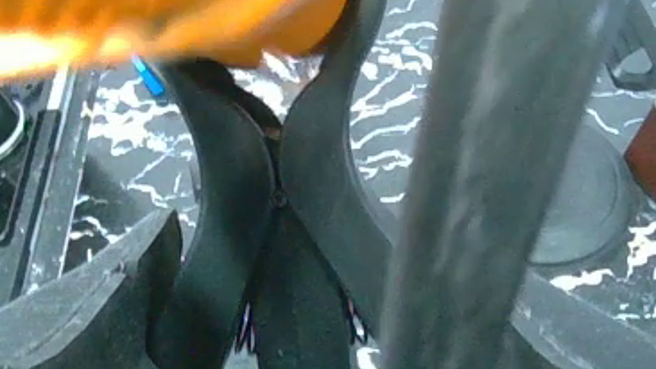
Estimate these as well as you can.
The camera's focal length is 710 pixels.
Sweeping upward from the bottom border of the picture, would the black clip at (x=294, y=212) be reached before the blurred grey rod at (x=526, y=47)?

Yes

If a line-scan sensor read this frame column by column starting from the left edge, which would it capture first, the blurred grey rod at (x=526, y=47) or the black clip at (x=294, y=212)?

The black clip

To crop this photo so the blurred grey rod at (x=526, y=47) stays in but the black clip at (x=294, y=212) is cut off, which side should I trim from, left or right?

Left

